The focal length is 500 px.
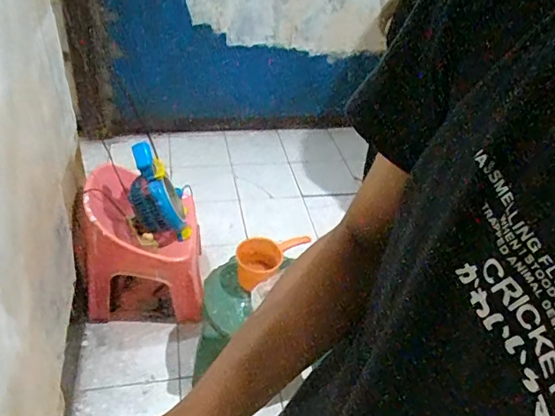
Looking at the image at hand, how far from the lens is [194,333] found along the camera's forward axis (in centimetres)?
156.2

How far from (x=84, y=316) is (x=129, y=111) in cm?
98.0

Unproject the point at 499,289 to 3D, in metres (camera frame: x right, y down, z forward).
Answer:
(0.109, 0.040, 0.247)

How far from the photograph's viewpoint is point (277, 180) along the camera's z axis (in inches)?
89.25

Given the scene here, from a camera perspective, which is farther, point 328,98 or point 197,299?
point 328,98

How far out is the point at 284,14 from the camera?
2.14 meters

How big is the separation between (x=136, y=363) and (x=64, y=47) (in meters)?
1.03

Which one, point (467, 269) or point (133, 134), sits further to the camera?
point (133, 134)

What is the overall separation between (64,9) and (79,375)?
105.6 centimetres

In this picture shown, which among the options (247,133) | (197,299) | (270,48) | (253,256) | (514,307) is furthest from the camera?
(247,133)

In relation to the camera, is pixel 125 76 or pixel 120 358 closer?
pixel 120 358

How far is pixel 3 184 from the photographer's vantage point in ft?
3.59

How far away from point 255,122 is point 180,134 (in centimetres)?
38.0

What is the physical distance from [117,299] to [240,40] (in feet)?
4.14

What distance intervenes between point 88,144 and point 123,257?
0.82 metres

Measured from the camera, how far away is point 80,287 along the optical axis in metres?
1.46

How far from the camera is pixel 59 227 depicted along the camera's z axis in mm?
1338

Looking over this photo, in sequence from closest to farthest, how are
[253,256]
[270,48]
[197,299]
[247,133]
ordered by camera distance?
[253,256]
[197,299]
[270,48]
[247,133]

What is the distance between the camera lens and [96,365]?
4.924 feet

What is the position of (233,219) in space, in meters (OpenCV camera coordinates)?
(-0.184, 0.046, 2.075)

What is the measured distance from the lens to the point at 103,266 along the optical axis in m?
1.47

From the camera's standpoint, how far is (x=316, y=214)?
216.2 cm

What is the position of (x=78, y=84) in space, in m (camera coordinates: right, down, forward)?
(-0.720, -0.449, 1.820)
